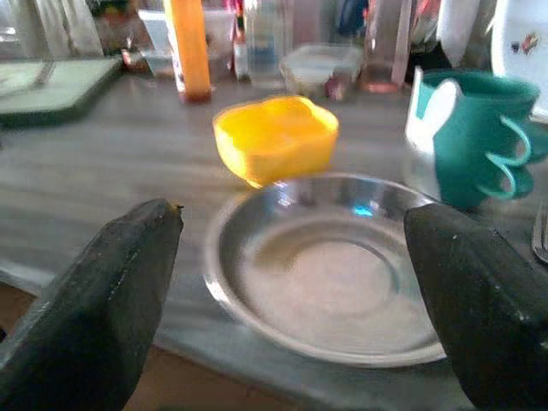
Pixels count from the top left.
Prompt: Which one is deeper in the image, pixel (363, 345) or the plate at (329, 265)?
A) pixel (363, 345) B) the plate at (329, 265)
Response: B)

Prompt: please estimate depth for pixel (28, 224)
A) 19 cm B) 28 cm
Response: B)

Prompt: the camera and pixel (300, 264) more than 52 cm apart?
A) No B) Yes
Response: A)

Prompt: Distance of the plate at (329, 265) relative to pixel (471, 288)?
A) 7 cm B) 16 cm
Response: B)

